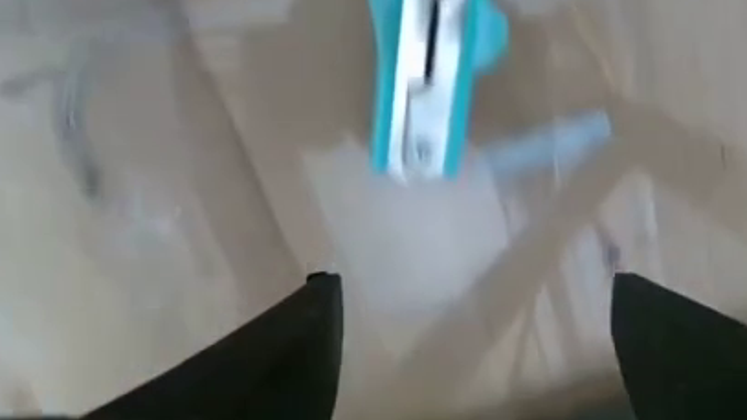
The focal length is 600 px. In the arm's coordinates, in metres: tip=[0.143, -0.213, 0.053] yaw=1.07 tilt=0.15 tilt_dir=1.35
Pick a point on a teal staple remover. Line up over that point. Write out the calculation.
Teal staple remover: at (437, 21)
Spot straight below the gripper: (433, 201)
Offset right in the picture ≈ -0.002 m
Offset up in the picture ≈ 0.050 m
Picture right, in the arm's axes = (cos(yaw), sin(yaw)) = (cos(1.07), sin(1.07)) = (0.480, 0.877)
Picture up, in the arm's axes = (-sin(yaw), cos(yaw)) = (-0.877, 0.480)
Move = offset right × picture right + offset up × picture up = -0.002 × (0.480, 0.877) + 0.050 × (-0.877, 0.480) = (-0.045, 0.022) m
Target = tip + move = (0.143, -0.213) + (-0.045, 0.022) = (0.098, -0.191) m
Distance to move = √((-0.045)² + 0.022²) = 0.050 m
Lined up to begin with (within 0.02 m)? 0.050 ≥ 0.02, so no
